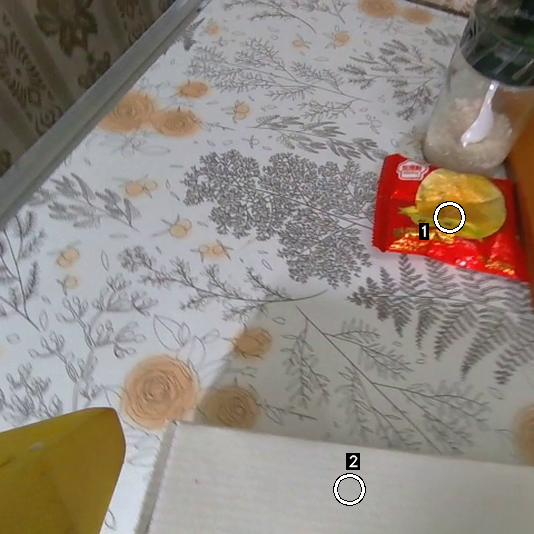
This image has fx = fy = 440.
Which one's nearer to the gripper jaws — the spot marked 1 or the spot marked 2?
the spot marked 2

